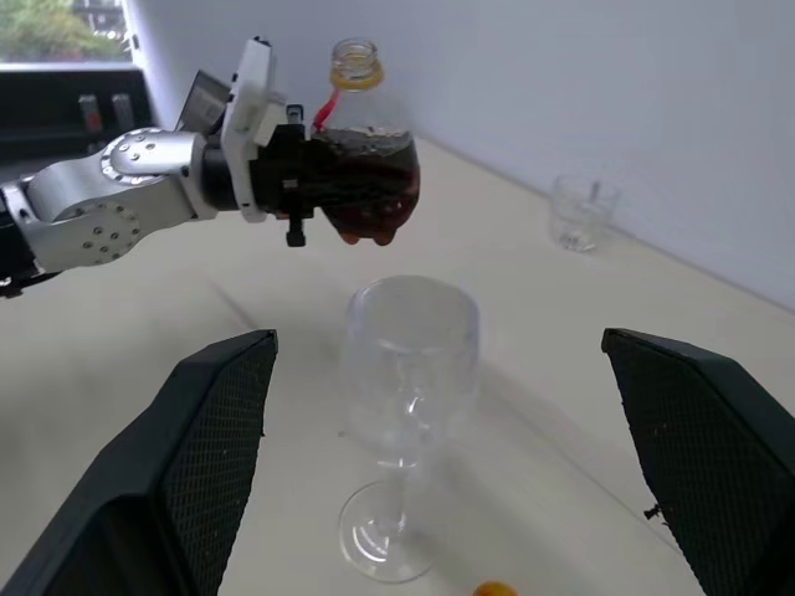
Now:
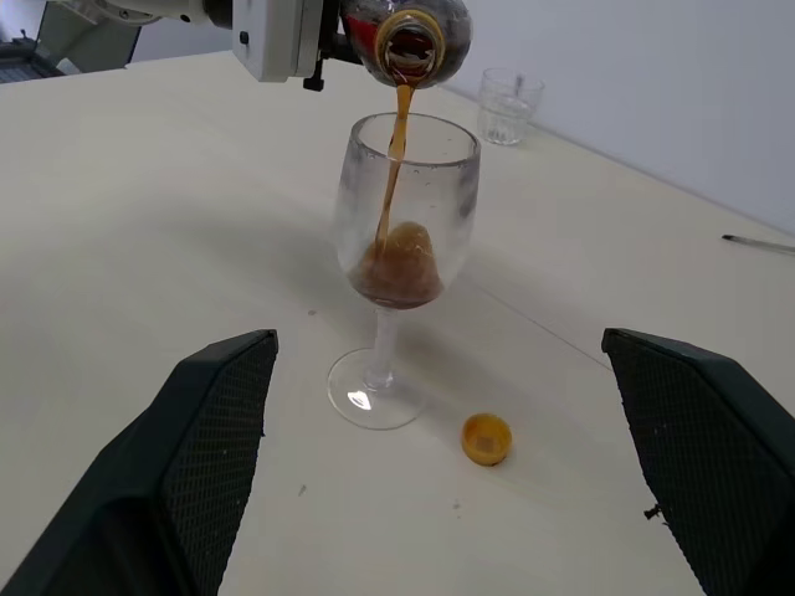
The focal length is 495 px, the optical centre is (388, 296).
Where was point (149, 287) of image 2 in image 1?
hidden
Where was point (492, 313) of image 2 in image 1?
[532, 451]
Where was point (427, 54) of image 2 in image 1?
moved
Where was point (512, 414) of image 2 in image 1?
[536, 582]
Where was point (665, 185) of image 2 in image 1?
[761, 303]
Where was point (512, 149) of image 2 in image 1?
[583, 256]
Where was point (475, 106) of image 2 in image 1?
[549, 207]
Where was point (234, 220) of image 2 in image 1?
[285, 326]
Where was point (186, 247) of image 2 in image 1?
hidden
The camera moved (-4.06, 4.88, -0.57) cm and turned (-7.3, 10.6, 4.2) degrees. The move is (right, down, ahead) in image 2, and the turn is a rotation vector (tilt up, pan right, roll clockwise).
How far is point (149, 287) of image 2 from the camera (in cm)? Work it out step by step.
Same point in image 1: hidden, so can't triangulate
Estimated depth ≈ 36.7 cm
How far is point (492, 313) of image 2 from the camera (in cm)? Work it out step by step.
Same point in image 1: (532, 451)
Lens distortion: small
Corrected for the turn = (532, 451) rotated by (7.3, -10.6, -4.2) degrees = (442, 373)
Shift in y = 373 − 313 = 60 px
Pixels from centre = 373 − 296 = 77 px
Depth = (focal length × move down − pixels from centre × move ahead) / shift = (495 × 4.88 − 77 × (-0.57)) / 60 = (2415.6 − (-43.89)) / 60 = 2459.49 / 60 = 41.0 cm
